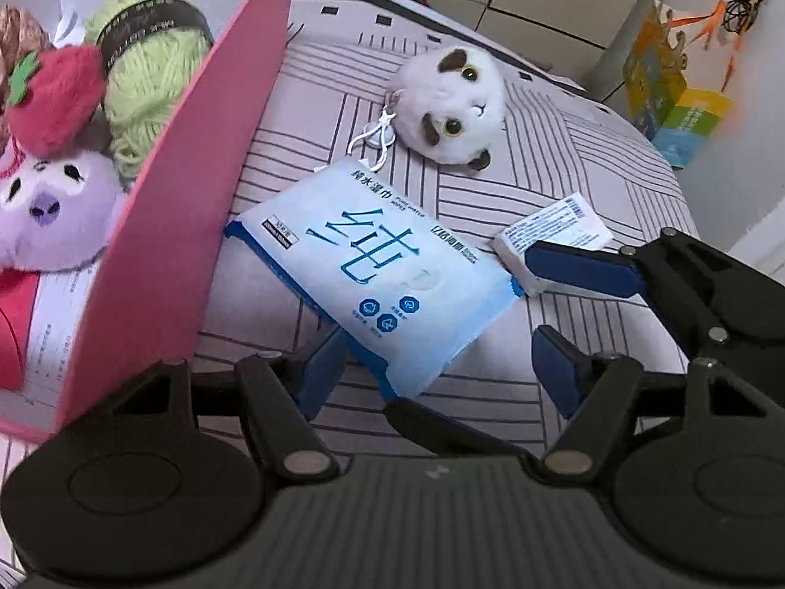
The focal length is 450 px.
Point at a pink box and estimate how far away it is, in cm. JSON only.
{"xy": [208, 146], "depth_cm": 14.3}
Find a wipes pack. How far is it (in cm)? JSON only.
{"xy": [376, 272], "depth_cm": 18.7}
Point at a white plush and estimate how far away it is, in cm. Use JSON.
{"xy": [450, 112], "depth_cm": 24.8}
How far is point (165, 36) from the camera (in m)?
0.169
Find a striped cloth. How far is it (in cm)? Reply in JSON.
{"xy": [597, 146], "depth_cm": 38.8}
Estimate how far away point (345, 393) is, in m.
0.186
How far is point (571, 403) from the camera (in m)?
0.107
